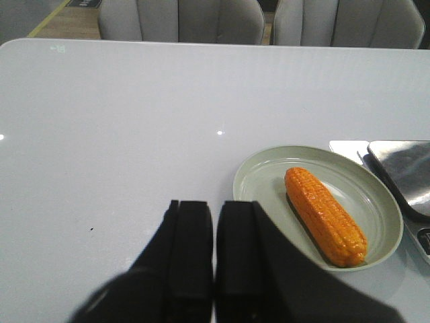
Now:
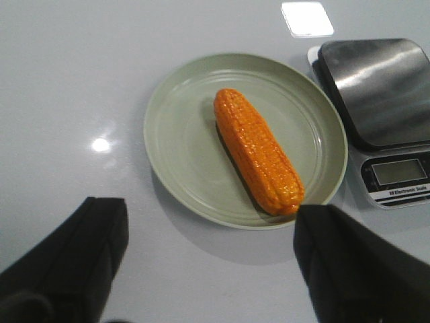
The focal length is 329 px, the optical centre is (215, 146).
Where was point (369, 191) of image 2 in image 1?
[427, 253]
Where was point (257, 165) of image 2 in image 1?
[325, 219]
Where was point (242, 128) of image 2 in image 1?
[309, 193]
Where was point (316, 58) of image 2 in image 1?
[366, 152]
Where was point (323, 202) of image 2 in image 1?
[385, 256]
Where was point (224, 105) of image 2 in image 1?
[294, 177]
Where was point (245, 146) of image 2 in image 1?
[313, 205]
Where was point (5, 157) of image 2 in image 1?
[129, 208]
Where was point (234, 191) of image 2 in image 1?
[304, 246]
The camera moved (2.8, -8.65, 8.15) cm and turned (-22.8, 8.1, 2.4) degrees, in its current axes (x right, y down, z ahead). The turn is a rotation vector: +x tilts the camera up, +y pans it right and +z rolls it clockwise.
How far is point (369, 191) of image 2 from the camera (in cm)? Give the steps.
Same point in image 1: (427, 253)
Lens distortion: small
Corrected for the turn = (427, 253) rotated by (22.8, -8.1, -2.4) degrees = (361, 109)
Shift in y = 109 − 191 = -82 px
Pixels from centre = 109 − 146 = -37 px
Depth = (focal length × move down − pixels from centre × move ahead) / shift = (329 × (-8.65) − (-37) × 8.15) / (-82) = (-2845.85 − (-301.55)) / (-82) = -2544.3 / (-82) = 31.0 cm
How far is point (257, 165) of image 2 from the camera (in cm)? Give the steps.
Same point in image 1: (325, 219)
Lens distortion: small
Corrected for the turn = (325, 219) rotated by (22.8, -8.1, -2.4) degrees = (274, 82)
Shift in y = 82 − 165 = -83 px
Pixels from centre = 82 − 146 = -64 px
Depth = (focal length × move down − pixels from centre × move ahead) / shift = (329 × (-8.65) − (-64) × 8.15) / (-83) = (-2845.85 − (-521.6)) / (-83) = -2324.25 / (-83) = 28.0 cm
